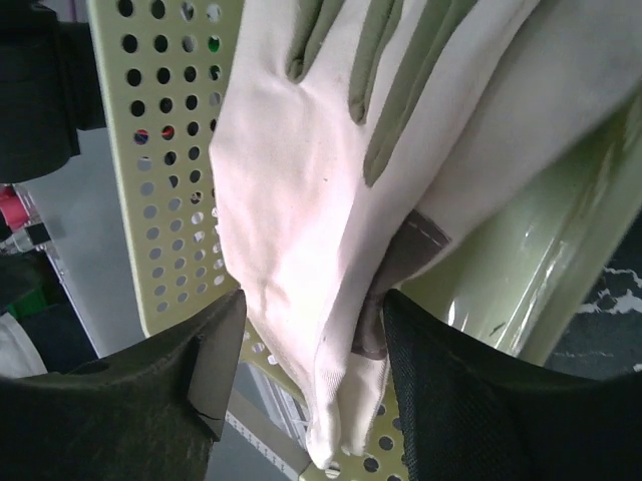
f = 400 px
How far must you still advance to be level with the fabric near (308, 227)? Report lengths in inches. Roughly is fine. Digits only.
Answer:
2
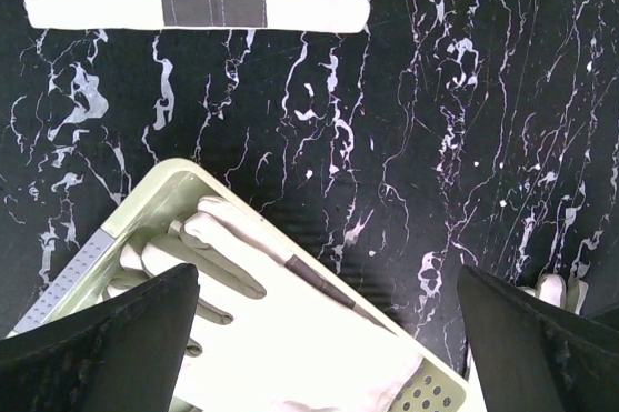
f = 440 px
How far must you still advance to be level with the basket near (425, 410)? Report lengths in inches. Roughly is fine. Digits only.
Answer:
1
